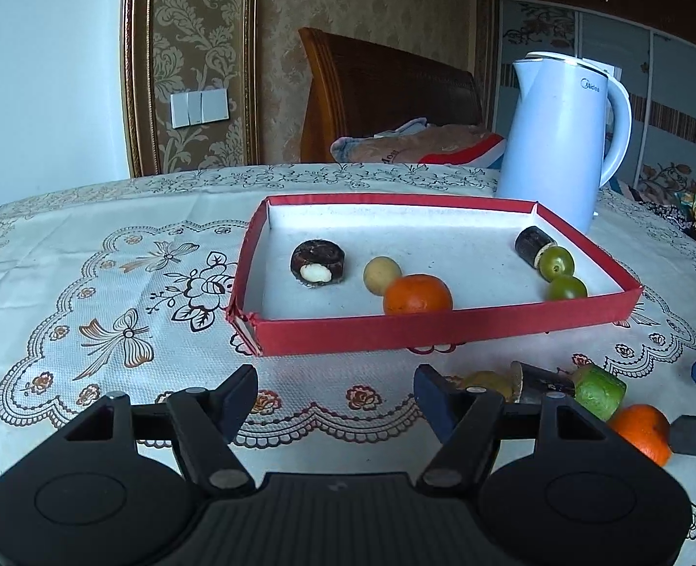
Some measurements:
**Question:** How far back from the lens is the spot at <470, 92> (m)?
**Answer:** 2.238 metres, roughly.

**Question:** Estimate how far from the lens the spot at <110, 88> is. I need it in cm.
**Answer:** 61.9 centimetres, roughly.

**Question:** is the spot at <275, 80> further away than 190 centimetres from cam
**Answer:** Nope.

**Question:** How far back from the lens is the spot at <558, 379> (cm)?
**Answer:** I'd say 16.1 centimetres.

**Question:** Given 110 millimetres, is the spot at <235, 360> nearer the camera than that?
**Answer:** Nope.

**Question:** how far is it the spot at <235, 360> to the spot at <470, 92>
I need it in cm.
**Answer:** I get 263.9 centimetres.

